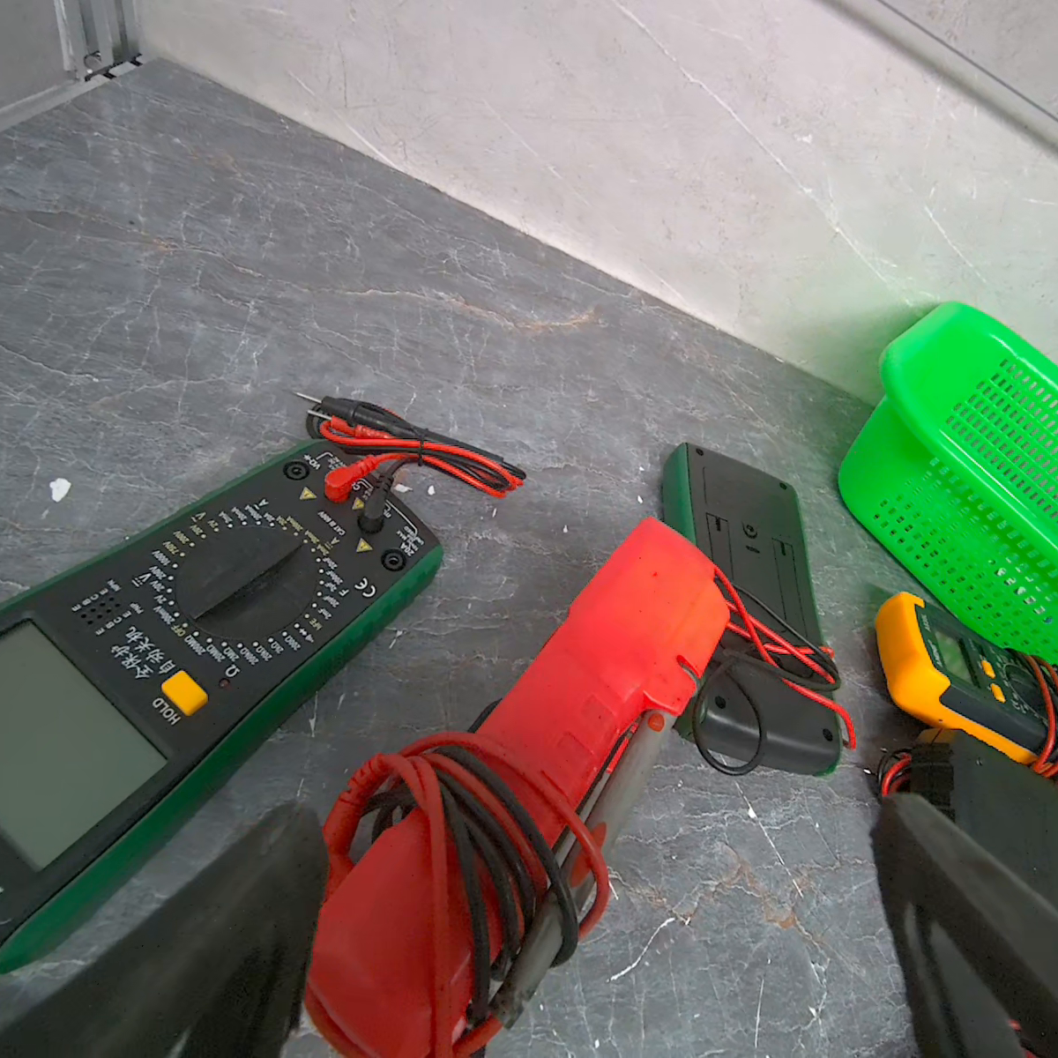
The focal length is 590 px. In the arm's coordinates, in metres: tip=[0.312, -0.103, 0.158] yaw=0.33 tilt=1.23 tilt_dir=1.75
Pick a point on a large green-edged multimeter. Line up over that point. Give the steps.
Large green-edged multimeter: at (10, 762)
Spot straight below the gripper: (493, 913)
Gap right in the picture: about -0.126 m
Gap up in the picture: about 0.035 m
Picture right, in the arm's axes = (cos(yaw), sin(yaw)) = (cos(0.33), sin(0.33)) = (0.946, 0.324)
Picture up, in the arm's axes = (-sin(yaw), cos(yaw)) = (-0.324, 0.946)
Move = gap right * picture right + gap up * picture up = -0.126 * (0.946, 0.324) + 0.035 * (-0.324, 0.946) = (-0.131, -0.008) m
Goal = tip + move = (0.312, -0.103) + (-0.131, -0.008) = (0.181, -0.111) m
Distance to move = sqrt((-0.131)^2 + (-0.008)^2) = 0.131 m
Already lined up (within 0.02 m)? 0.131 >= 0.02, so no
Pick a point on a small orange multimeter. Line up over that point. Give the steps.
Small orange multimeter: at (962, 681)
Spot straight below the gripper: (493, 913)
Gap right in the picture: about 0.249 m
Gap up in the picture: about 0.117 m
Picture right, in the arm's axes = (cos(yaw), sin(yaw)) = (cos(0.33), sin(0.33)) = (0.946, 0.324)
Picture up, in the arm's axes = (-sin(yaw), cos(yaw)) = (-0.324, 0.946)
Move = gap right * picture right + gap up * picture up = 0.249 * (0.946, 0.324) + 0.117 * (-0.324, 0.946) = (0.198, 0.191) m
Goal = tip + move = (0.312, -0.103) + (0.198, 0.191) = (0.510, 0.088) m
Distance to move = sqrt(0.198^2 + 0.191^2) = 0.275 m
Already lined up (within 0.02 m)? 0.275 >= 0.02, so no
